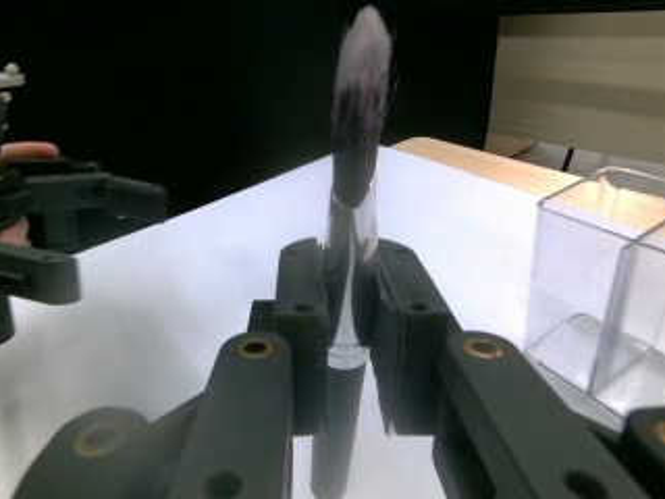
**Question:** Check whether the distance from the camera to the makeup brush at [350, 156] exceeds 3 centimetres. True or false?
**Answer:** true

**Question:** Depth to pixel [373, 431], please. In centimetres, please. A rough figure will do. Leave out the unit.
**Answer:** 24

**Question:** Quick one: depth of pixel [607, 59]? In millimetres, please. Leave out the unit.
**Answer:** 1311

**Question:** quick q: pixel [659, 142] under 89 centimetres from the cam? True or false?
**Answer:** false

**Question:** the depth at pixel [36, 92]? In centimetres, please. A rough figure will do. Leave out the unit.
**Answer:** 68

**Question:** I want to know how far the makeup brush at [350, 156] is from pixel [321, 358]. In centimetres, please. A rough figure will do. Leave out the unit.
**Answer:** 3

